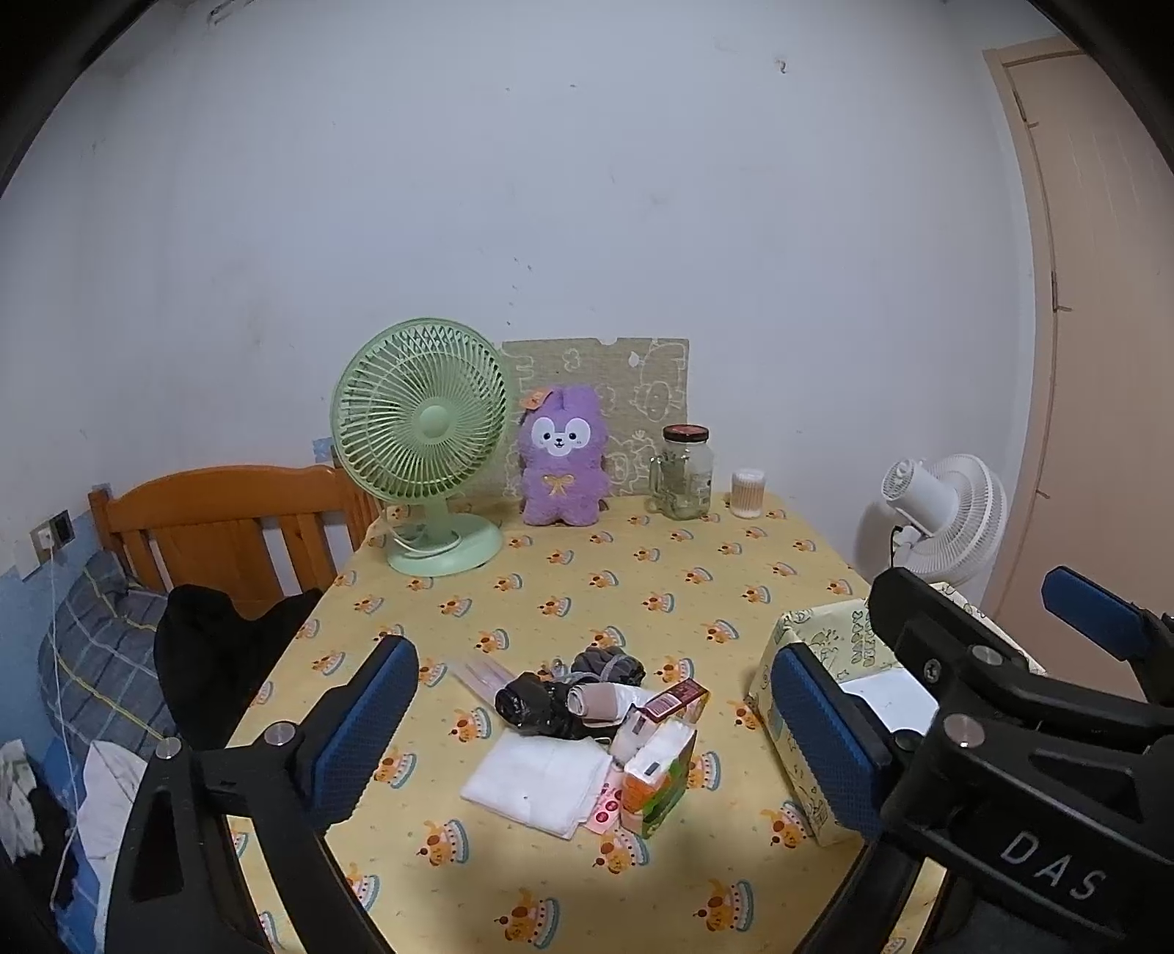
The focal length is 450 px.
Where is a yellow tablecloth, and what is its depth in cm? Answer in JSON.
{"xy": [588, 588], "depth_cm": 53.5}
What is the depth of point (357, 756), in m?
0.075
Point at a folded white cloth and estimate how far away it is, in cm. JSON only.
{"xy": [540, 778], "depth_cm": 26.2}
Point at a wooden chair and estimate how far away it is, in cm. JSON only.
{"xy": [228, 529], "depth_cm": 72.0}
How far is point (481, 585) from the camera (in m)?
0.546
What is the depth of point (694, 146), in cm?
57.5
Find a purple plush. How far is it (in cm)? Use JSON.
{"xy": [562, 459], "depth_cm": 67.4}
